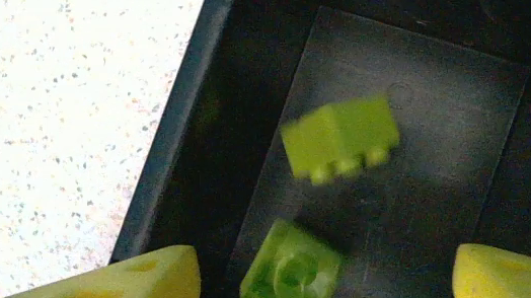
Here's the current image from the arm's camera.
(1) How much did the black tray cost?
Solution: Can't tell from the photo.
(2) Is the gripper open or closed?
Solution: The gripper is open, with its two yellow fingers apart.
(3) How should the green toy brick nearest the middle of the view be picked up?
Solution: Grip it gently by opposite sides.
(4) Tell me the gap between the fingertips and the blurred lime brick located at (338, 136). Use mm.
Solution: 62 mm.
